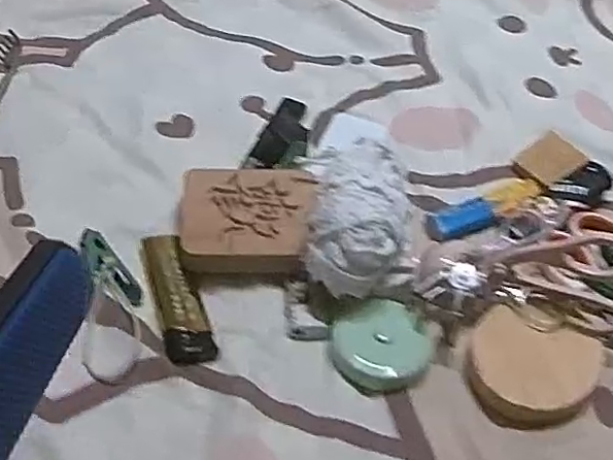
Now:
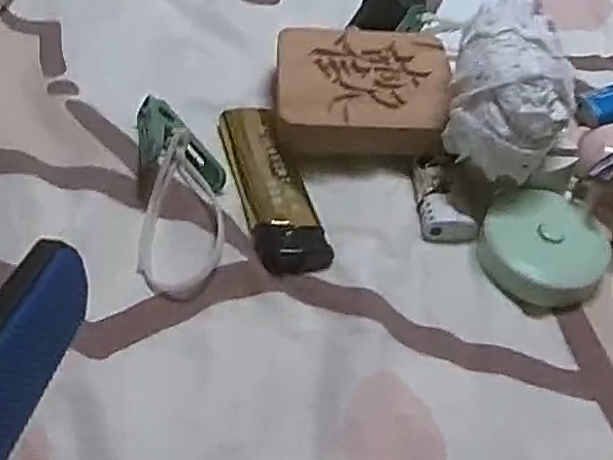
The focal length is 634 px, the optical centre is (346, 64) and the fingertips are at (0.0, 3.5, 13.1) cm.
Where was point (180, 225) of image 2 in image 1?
[110, 329]
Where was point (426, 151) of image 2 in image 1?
[293, 270]
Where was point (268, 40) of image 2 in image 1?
[178, 177]
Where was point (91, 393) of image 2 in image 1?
[52, 446]
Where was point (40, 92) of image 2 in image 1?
[5, 222]
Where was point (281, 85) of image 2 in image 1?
[184, 220]
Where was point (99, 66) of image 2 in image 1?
[48, 196]
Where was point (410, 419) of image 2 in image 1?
out of view
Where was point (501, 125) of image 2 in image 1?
[340, 259]
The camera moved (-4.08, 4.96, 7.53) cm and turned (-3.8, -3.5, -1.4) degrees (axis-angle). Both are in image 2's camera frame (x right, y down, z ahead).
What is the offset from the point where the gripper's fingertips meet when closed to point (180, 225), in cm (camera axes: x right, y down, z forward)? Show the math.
Match in image 1: (110, 329)
Lens distortion: too large to triangulate
Depth ≈ 20.3 cm
Right of the camera ≈ -5.6 cm
Down from the camera ≈ 5.4 cm
Offset = (right, down, depth) − fingertips = (-5.6, 5.4, 20.3) − (0.0, 3.5, 13.1) = (-5.6, 1.9, 7.2) cm
If I closed now, would that point be between the fingertips? no
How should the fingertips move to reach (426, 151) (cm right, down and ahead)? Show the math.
Match in image 1: (293, 270)
Lens distortion: small
With the camera's turn undone = (293, 270) rotated by (3.8, 3.5, 1.4) degrees = (328, 223)
Parallax in x = 328 − 426 = -98 px
Pixels from centre = 328 − 346 = -18 px
Depth = (focal length × move right − pixels from centre × move ahead) ÷ parallax = (634 × (-4.08) − (-18) × 7.53) ÷ (-98) = (-2586.72 − (-135.54)) ÷ (-98) = -2451.18 ÷ (-98) = 25.0 cm
Right of the camera = (x − centre x) × depth ÷ focal length = (426 − 346) × 25.0 ÷ 634 = 3.2 cm
Down from the camera = (y − centre y) × depth ÷ focal length = (151 − 64) × 25.0 ÷ 634 = 3.4 cm
Offset = (right, down, depth) − fingertips = (3.2, 3.4, 25.0) − (0.0, 3.5, 13.1) = (3.2, -0.1, 11.9) cm
If I closed now, would that point be between the fingertips? no
